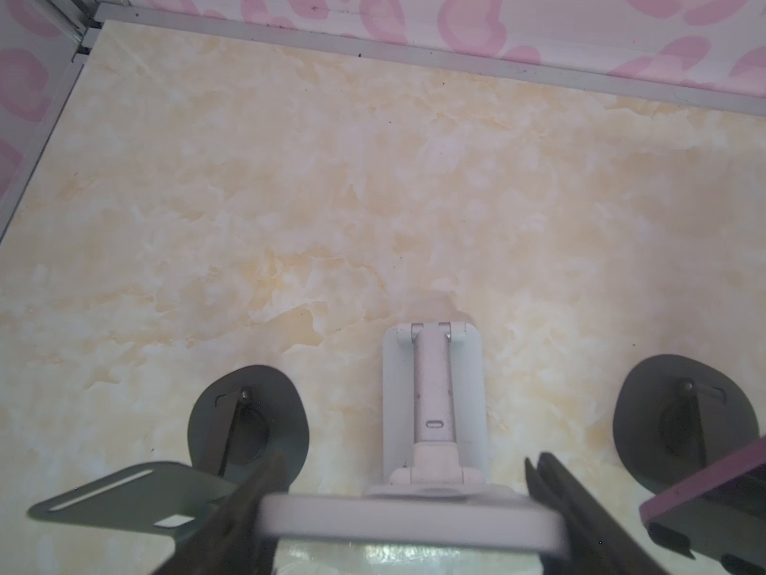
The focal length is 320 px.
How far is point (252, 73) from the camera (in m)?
0.281
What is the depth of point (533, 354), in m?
0.217
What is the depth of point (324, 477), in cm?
21.2
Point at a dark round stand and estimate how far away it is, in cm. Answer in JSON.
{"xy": [686, 420], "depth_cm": 19.6}
